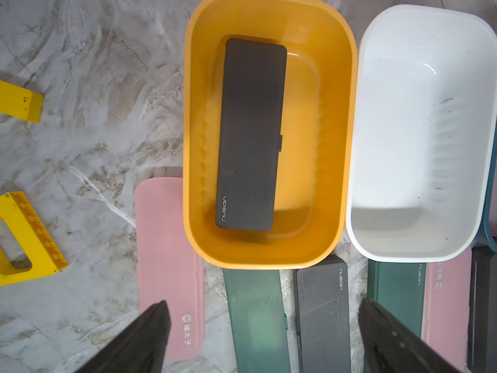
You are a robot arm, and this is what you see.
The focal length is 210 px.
1. Estimate the distance from the fingertips to the yellow bin seen at x=192, y=161. Answer in centimeters. Just the number.
15.1
2. Estimate the distance from the fingertips to the black case seen at x=248, y=135. Answer in centimeters. Just the number.
17.6
